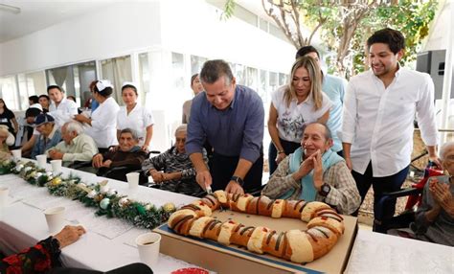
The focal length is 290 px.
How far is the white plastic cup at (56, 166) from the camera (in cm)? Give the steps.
Edges: (56, 159), (56, 173)
Physical span ≈ 9.8 cm
Apparent span = 173 − 159 = 14 px
Distance from the camera = focal length × physical span / apparent span = 290 × 9.8 / 14 = 203.0 cm
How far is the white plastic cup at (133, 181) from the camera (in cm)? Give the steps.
Edges: (132, 172), (132, 188)
Physical span ≈ 9.4 cm
Apparent span = 188 − 172 = 16 px
Distance from the camera = focal length × physical span / apparent span = 290 × 9.4 / 16 = 170.4 cm
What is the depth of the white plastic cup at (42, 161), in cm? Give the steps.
Edges: (41, 154), (41, 167)
Physical span ≈ 10.2 cm
Apparent span = 167 − 154 = 13 px
Distance from the camera = focal length × physical span / apparent span = 290 × 10.2 / 13 = 227.5 cm
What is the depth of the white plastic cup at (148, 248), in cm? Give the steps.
Edges: (151, 232), (151, 268)
Physical span ≈ 11.1 cm
Apparent span = 268 − 232 = 36 px
Distance from the camera = focal length × physical span / apparent span = 290 × 11.1 / 36 = 89.4 cm
